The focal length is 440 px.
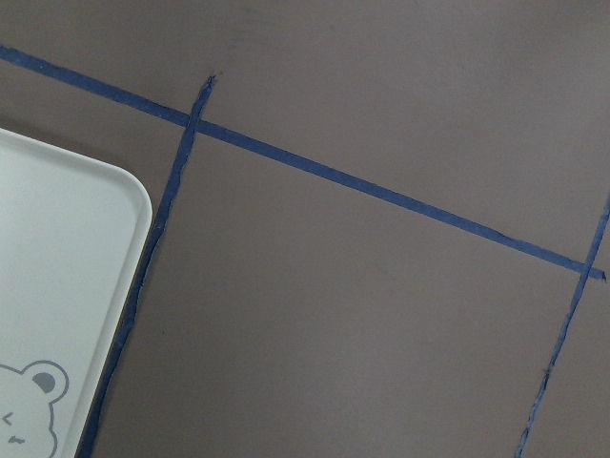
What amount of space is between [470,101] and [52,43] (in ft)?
1.100

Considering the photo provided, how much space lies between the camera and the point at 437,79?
38.4 centimetres

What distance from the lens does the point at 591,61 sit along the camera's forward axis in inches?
16.48

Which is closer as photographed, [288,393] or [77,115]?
[77,115]

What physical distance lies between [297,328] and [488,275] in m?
0.188

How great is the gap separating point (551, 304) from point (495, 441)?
0.147 metres

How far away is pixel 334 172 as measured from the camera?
1.219 ft

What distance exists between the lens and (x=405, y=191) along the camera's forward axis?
38.9 cm

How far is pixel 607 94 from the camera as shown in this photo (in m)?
0.427

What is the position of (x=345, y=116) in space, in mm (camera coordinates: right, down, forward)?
(33, -95, 368)

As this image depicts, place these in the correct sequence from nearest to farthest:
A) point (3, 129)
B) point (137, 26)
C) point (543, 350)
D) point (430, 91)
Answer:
point (3, 129)
point (137, 26)
point (430, 91)
point (543, 350)

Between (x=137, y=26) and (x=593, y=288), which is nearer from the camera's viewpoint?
(x=137, y=26)

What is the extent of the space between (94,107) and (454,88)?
0.962 feet

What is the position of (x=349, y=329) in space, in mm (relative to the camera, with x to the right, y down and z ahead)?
(39, 87, 391)

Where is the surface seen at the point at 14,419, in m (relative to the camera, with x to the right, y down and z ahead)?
(-0.219, 0.142, 0.332)

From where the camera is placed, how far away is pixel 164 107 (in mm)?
335

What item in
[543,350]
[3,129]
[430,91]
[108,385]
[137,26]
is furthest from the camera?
[543,350]

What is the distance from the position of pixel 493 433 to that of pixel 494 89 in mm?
332

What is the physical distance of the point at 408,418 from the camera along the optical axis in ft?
1.362

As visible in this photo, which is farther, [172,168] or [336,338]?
[336,338]

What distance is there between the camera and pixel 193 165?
0.344 metres

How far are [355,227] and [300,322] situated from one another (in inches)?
3.68

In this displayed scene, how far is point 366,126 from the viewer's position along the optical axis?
0.373 m
